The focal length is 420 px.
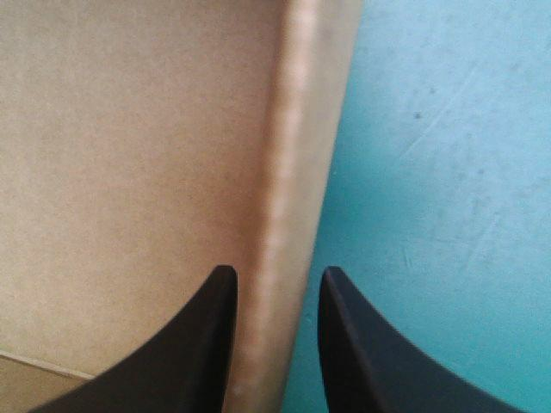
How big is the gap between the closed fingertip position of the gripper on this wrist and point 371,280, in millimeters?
62

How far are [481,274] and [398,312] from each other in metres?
0.04

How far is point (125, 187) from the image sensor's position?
0.16 metres

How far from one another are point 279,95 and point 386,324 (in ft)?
0.27

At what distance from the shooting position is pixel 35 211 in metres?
0.17

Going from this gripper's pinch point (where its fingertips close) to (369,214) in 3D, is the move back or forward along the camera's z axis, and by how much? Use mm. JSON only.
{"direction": "forward", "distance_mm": 42}

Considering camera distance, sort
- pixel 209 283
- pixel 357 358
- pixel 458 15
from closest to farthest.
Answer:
pixel 357 358, pixel 209 283, pixel 458 15

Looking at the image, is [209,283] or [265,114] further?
[265,114]

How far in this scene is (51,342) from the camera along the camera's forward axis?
0.18 meters

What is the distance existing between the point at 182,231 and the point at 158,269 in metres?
0.02

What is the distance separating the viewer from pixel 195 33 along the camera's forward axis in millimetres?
145

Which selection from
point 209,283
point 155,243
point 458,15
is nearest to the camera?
point 209,283

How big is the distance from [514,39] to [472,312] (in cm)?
10.2

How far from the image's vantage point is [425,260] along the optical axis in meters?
0.17

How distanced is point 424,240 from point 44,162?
0.486ft

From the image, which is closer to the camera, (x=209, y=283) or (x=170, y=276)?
(x=209, y=283)

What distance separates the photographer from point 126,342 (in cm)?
17.7

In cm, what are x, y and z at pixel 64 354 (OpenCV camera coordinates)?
(-8.8, 7.1, 18.1)

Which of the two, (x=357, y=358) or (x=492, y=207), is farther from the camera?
(x=492, y=207)

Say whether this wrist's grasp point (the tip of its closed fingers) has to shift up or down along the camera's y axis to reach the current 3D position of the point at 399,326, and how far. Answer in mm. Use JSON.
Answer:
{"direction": "down", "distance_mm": 25}

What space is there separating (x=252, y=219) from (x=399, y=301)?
2.72 inches

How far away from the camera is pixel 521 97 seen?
0.15m

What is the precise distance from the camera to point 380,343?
3.19 inches

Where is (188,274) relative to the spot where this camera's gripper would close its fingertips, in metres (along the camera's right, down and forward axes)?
(-0.035, 0.002, 0.043)

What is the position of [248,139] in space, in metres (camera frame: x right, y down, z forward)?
(-0.009, -0.016, 0.150)

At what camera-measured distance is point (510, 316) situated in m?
0.17

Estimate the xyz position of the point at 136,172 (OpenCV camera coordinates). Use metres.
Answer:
(-0.051, -0.005, 0.159)
